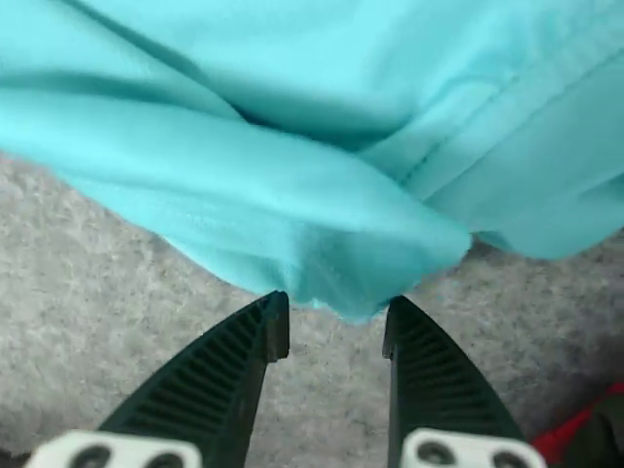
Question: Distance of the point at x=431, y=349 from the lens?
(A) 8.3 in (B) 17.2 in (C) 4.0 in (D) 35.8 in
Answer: C

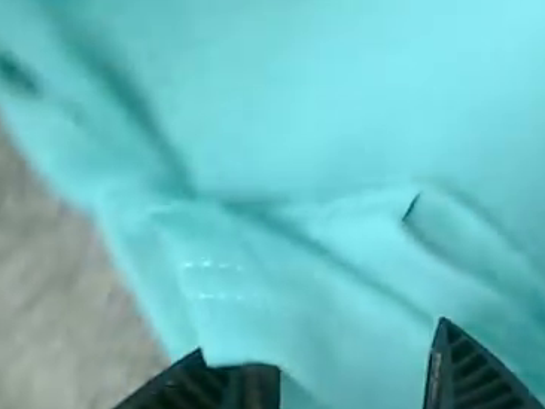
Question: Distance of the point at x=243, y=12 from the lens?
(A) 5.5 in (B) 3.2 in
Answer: A

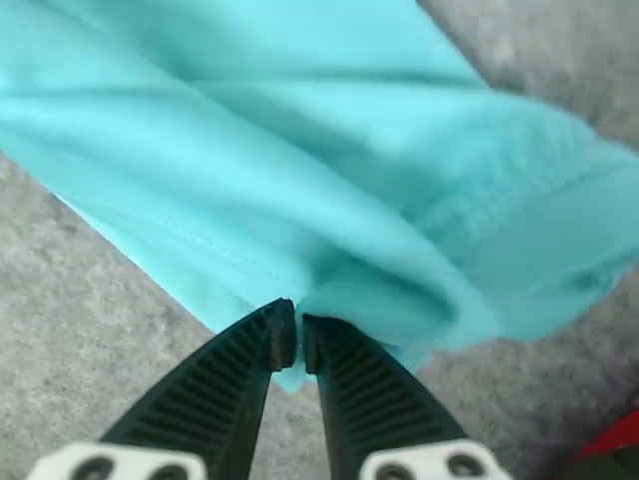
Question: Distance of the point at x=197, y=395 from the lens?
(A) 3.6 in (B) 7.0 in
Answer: A

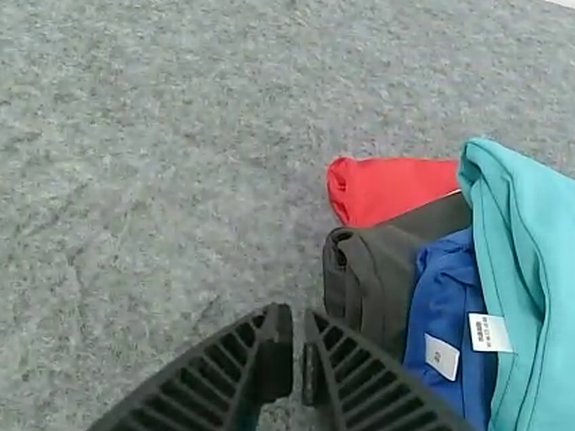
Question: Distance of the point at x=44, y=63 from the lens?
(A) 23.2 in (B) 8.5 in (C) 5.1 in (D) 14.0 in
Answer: D

